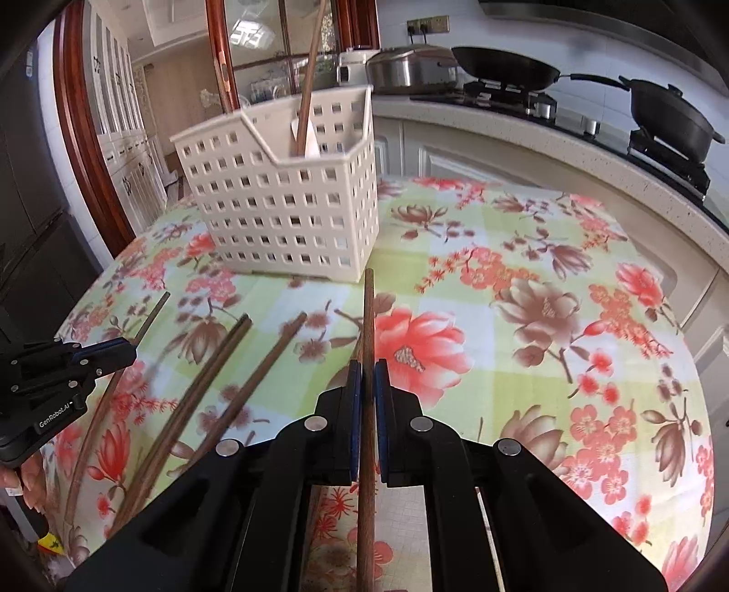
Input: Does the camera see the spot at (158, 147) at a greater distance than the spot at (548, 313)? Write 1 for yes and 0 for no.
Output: 1
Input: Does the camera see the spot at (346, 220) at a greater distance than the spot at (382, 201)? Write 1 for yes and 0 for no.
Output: 0
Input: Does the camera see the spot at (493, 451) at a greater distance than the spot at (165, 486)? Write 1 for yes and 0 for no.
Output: 0
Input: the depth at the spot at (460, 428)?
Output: Approx. 141mm
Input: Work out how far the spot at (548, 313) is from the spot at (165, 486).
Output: Approx. 306mm
